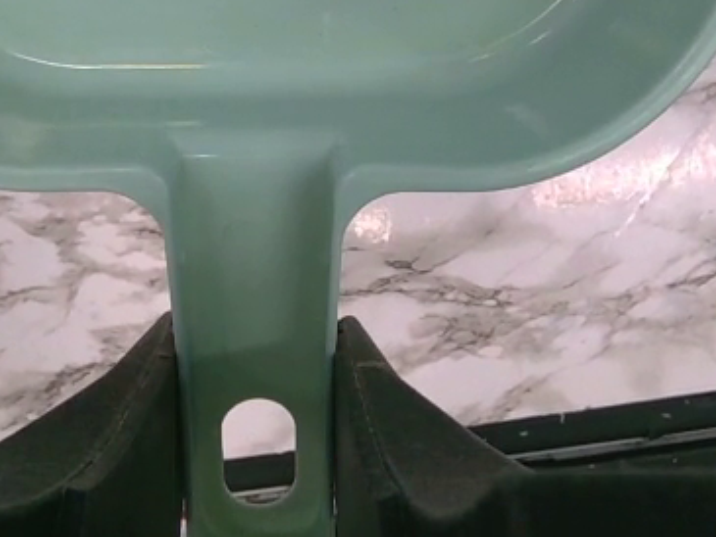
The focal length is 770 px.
From the surface at (81,116) to the surface at (534,112) it is 69 mm.
Seen from the camera, the surface at (81,116) lies at a depth of 115 mm.
The z-distance from the camera to the surface at (534,112) is 117 mm.
Judging by eye, the surface at (442,296) is 418 mm from the camera.
